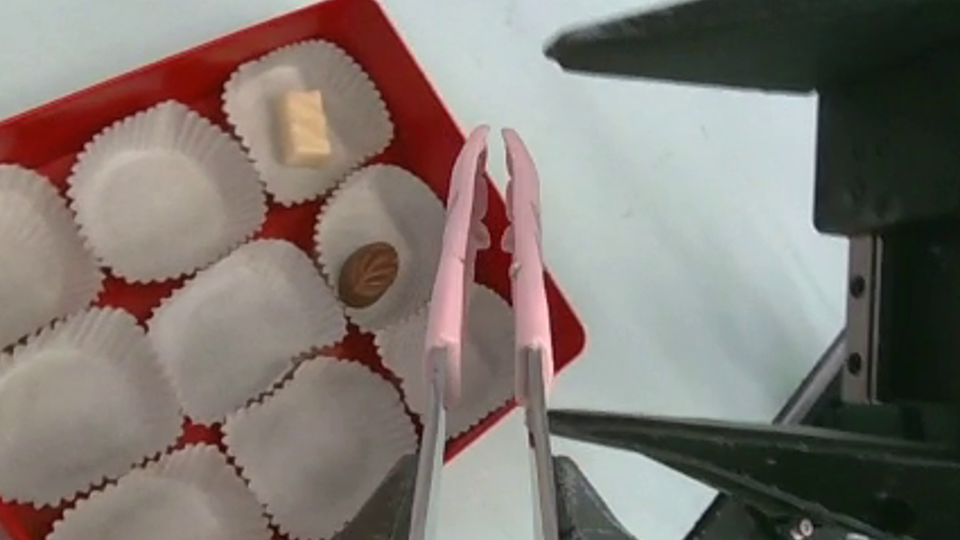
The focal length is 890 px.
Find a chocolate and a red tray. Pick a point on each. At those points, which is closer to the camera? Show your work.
Chocolate: pixel (369, 272), depth ≈ 42.4 cm
Red tray: pixel (44, 141), depth ≈ 35.0 cm
Comparison: 35.0 < 42.4
Answer: red tray
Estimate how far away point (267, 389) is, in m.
0.379
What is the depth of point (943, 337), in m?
0.214
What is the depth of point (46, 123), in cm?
34.1
